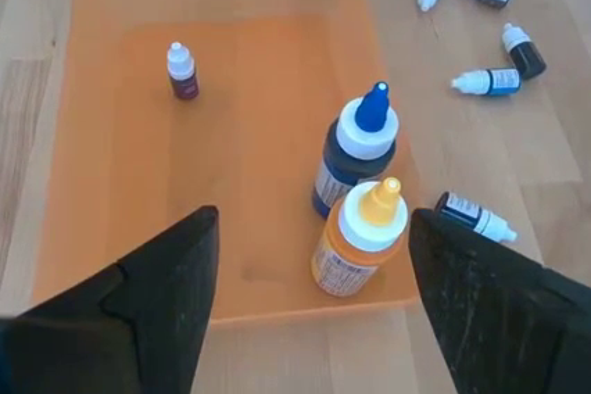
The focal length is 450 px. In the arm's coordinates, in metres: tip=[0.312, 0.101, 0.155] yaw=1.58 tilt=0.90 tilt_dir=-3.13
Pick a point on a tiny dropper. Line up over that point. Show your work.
Tiny dropper: at (179, 68)
Spot straight below the gripper: (296, 344)
Gap right in the image ≈ -0.076 m
Gap up in the image ≈ 0.162 m
Image right, in the arm's axes = (cos(yaw), sin(yaw)) = (cos(1.58), sin(1.58)) = (-0.009, 1.000)
Image up, in the arm's axes = (-sin(yaw), cos(yaw)) = (-1.000, -0.009)
Move = gap right · image right + gap up · image up = -0.076 · (-0.009, 1.000) + 0.162 · (-1.000, -0.009) = (-0.161, -0.077) m
New position = tip + move = (0.312, 0.101) + (-0.161, -0.077) = (0.151, 0.024) m
Distance to move = √((-0.161)² + (-0.077)²) = 0.178 m
Lined up before moving (within 0.02 m)? 0.178 ≥ 0.02, so no
